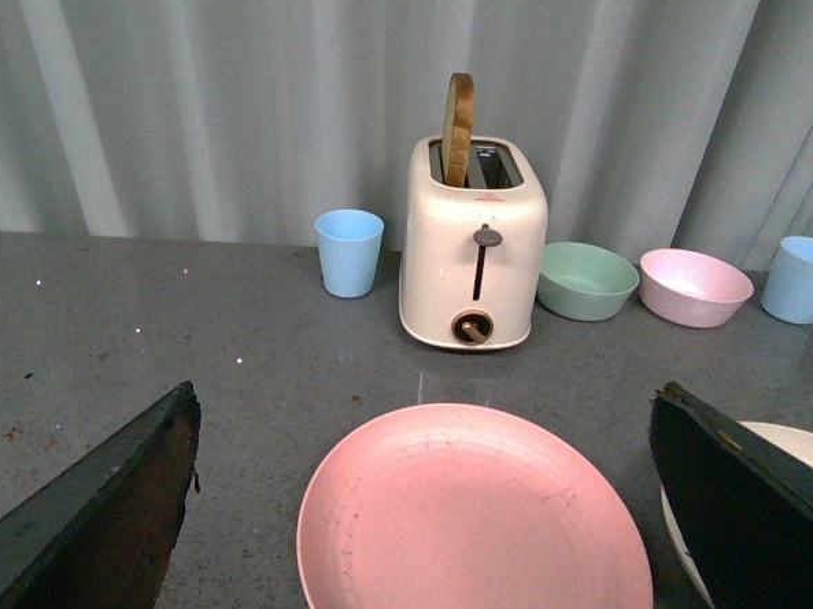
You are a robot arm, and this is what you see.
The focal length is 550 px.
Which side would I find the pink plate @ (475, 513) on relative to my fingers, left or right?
right

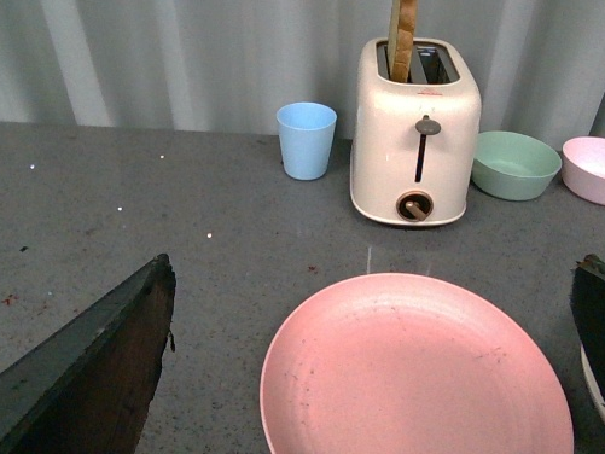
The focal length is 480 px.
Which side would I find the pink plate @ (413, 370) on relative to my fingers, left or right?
right

